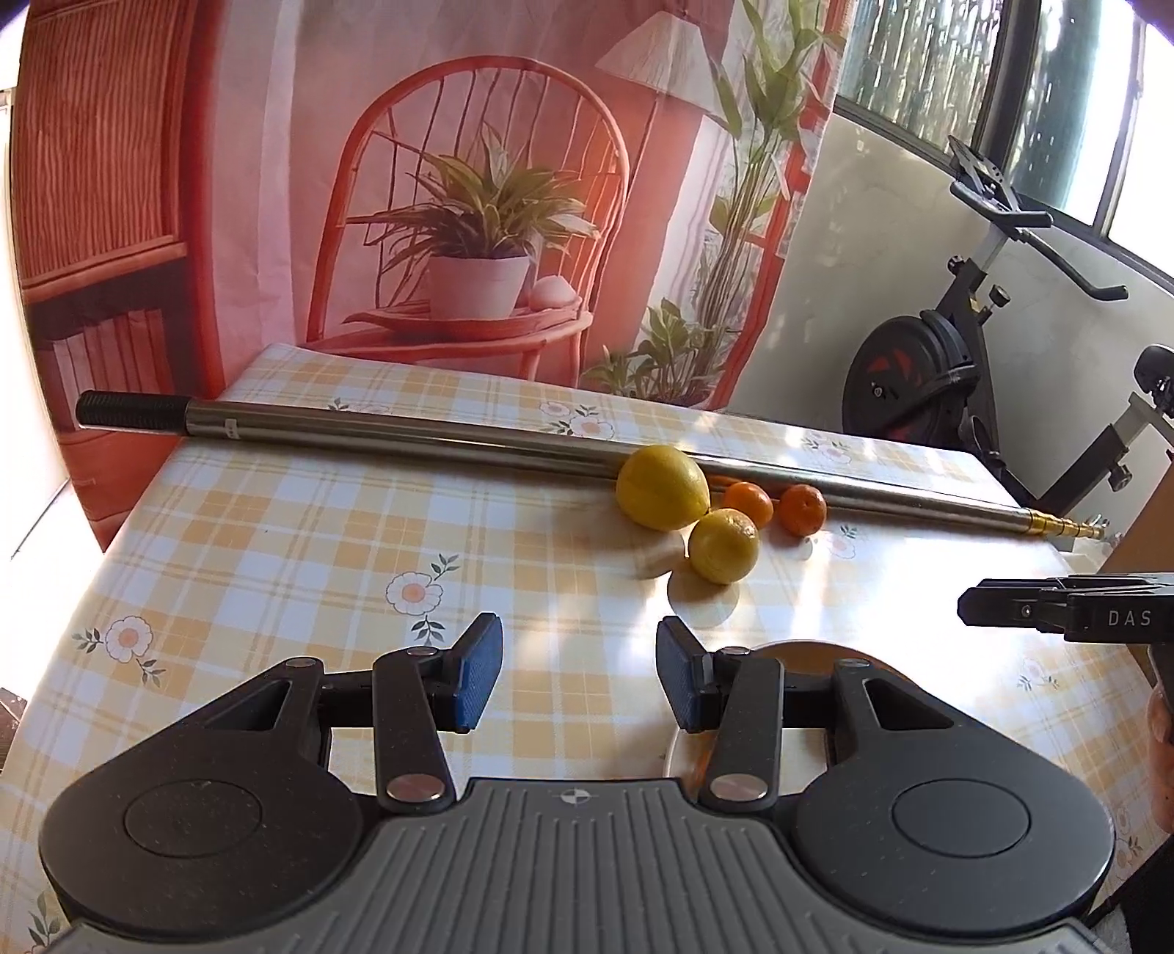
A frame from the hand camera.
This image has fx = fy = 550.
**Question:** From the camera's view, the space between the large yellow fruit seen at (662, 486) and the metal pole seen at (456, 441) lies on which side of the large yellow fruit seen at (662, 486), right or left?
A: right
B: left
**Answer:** B: left

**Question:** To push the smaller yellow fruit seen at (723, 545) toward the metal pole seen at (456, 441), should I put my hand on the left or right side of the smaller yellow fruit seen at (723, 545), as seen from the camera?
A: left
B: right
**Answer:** B: right

